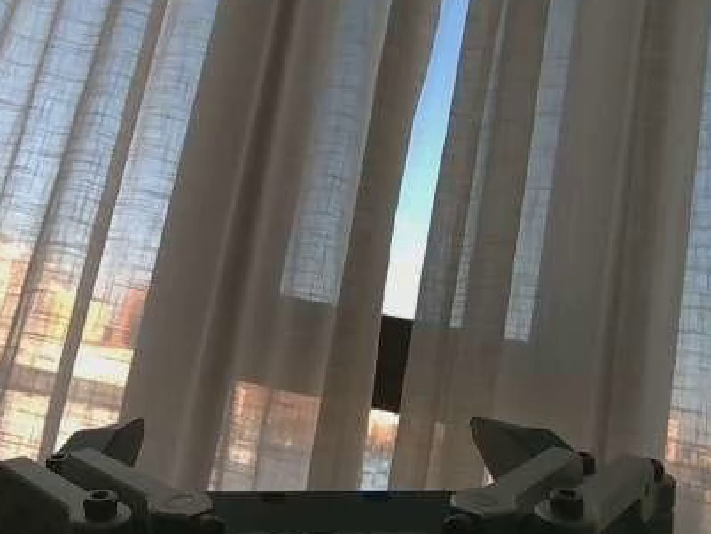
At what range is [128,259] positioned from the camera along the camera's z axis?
2.449 meters

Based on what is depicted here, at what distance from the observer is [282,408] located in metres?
2.531

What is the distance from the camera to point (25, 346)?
2.295 m

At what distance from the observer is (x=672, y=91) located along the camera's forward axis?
2.771 m

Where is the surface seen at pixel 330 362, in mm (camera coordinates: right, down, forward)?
(-100, 369, 2701)

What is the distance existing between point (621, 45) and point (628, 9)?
0.150m

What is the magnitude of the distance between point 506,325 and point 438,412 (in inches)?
17.49

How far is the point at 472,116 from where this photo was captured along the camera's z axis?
2595 millimetres

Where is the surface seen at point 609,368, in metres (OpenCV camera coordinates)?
(0.880, 0.355, 2.561)

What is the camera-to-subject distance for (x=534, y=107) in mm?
2892

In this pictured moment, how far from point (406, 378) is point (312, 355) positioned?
36.4 centimetres

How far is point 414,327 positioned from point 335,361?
330 mm

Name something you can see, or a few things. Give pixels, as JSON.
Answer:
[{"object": "black window frame bar", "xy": [394, 361]}]

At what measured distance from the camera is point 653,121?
109.01 inches

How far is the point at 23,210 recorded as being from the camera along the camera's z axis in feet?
7.894
